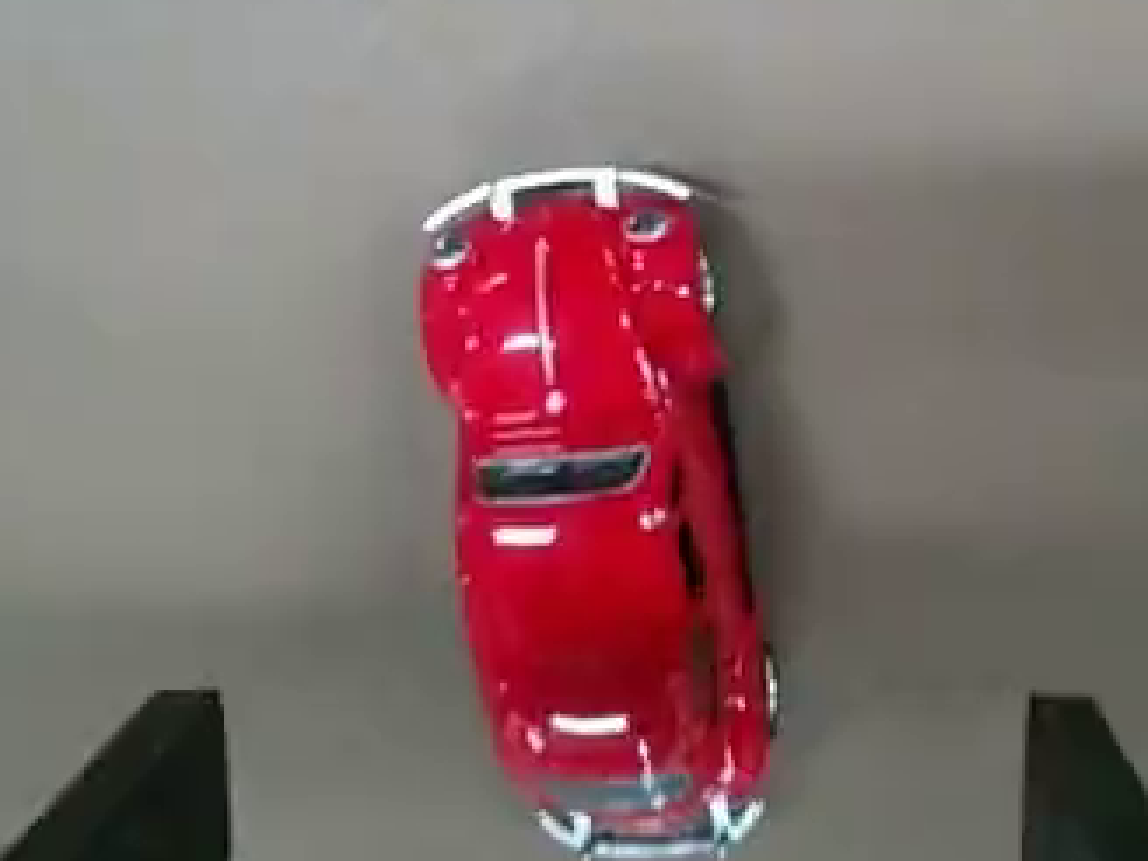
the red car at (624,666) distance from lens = 8in
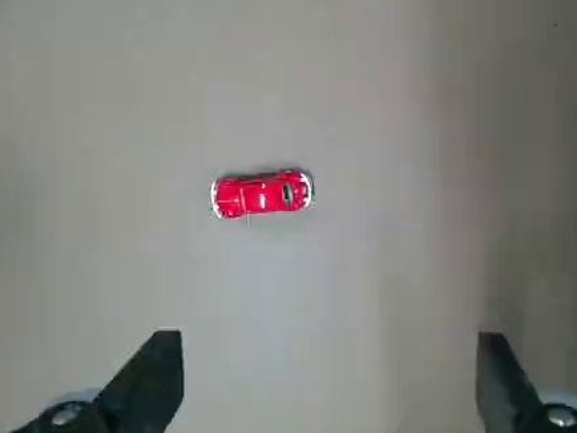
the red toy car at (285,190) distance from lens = 23in
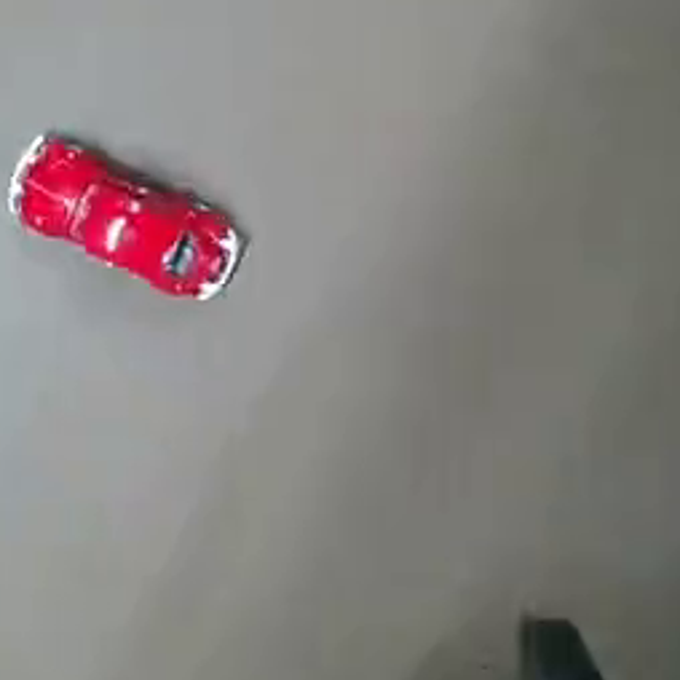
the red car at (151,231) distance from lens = 20in
